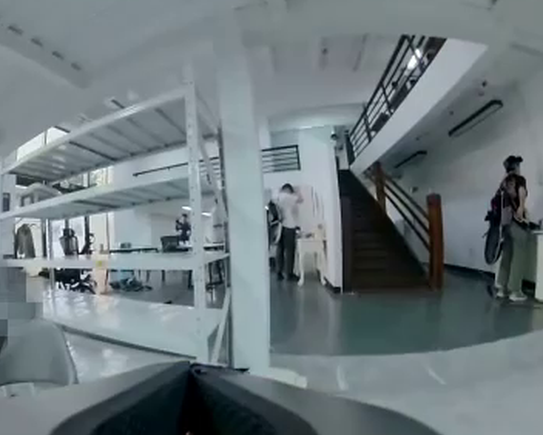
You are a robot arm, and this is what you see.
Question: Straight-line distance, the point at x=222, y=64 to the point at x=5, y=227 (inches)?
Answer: 221.7 in

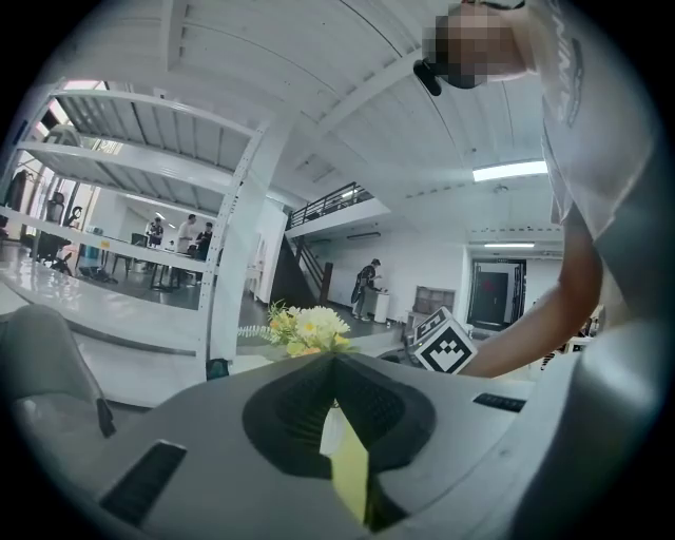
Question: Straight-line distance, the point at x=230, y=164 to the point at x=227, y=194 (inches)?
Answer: 27.4 in

